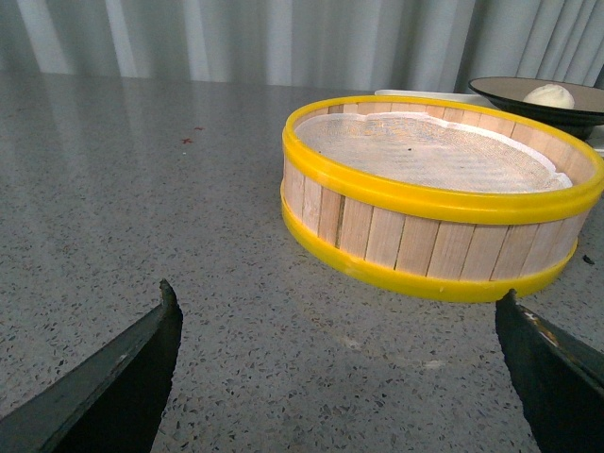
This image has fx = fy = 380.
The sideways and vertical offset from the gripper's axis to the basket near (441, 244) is 0.066 m right and 0.036 m down.
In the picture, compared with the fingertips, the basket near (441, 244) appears higher.
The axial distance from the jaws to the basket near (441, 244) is 0.092 m.
